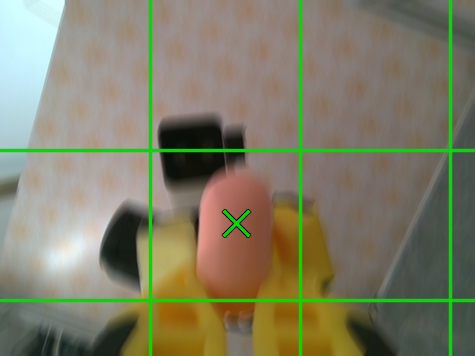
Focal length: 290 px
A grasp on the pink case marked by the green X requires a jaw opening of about 2.1 centimetres.
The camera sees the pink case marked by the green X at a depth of 8.0 centimetres.
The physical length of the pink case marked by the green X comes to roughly 4.0 centimetres.
